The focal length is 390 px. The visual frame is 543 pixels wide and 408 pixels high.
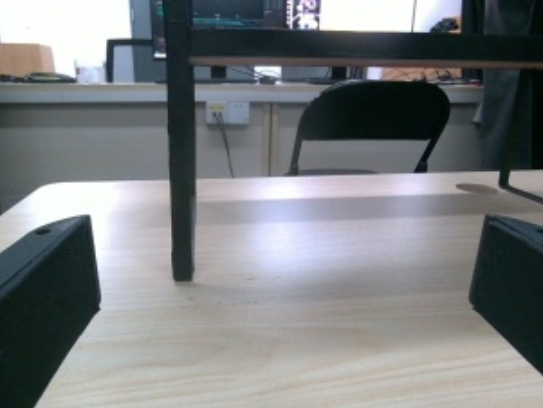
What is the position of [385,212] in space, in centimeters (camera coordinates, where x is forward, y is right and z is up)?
(44.0, 12.4, -0.9)

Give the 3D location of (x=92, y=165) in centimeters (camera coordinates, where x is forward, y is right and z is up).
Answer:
(143.9, -67.5, 14.6)

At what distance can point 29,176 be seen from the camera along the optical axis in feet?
4.586

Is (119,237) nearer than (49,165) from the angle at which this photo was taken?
Yes

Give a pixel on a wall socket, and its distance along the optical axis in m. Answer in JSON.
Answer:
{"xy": [230, 109], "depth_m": 1.489}

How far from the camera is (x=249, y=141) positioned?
5.025 ft

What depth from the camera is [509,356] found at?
0.728ft

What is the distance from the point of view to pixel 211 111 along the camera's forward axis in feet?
4.861

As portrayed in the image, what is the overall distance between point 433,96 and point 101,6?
9.894 ft

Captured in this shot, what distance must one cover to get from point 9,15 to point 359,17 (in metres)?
3.318

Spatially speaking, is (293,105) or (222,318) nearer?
(222,318)

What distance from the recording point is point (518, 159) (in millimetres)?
1383

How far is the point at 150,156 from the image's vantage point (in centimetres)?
148.3

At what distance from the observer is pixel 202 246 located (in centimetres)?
34.3

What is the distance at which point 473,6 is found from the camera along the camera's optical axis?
170.5 cm

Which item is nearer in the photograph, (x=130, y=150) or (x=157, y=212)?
(x=157, y=212)

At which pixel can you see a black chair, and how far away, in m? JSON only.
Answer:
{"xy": [368, 121], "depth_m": 1.098}

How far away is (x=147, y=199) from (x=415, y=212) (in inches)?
12.08

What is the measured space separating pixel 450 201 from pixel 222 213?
270 mm
